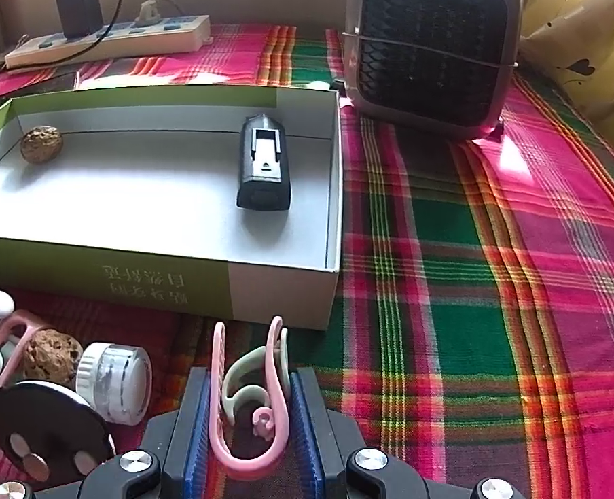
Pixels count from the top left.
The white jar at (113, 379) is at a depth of 11.5 cm.
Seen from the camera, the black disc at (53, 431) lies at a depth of 10.1 cm.
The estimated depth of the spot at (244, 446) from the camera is 12.3 cm.
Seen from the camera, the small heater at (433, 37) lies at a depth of 23.4 cm.
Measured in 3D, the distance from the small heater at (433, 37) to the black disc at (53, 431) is 28.1 cm.
